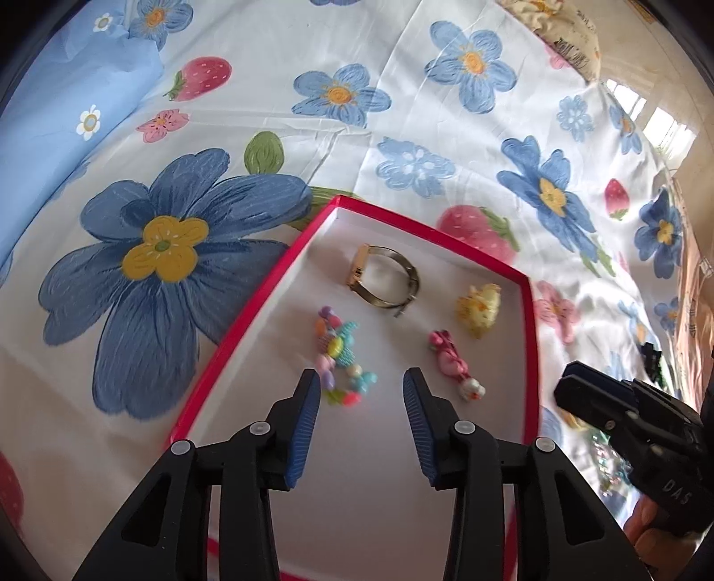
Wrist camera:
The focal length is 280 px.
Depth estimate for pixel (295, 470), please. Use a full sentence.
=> From where the picture was taken, pixel (295, 470) is about 6.9 centimetres away.
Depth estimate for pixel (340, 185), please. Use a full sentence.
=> From where the picture was taken, pixel (340, 185) is about 28.1 centimetres away.
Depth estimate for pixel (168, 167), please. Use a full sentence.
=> From where the picture was taken, pixel (168, 167) is about 22.5 centimetres away.
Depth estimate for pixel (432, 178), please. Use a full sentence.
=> From where the picture was taken, pixel (432, 178) is about 32.9 centimetres away.
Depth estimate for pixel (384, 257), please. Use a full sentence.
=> From where the picture was taken, pixel (384, 257) is about 24.1 centimetres away.
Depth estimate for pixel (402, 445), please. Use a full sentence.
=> From where the picture was taken, pixel (402, 445) is about 15.7 centimetres away.
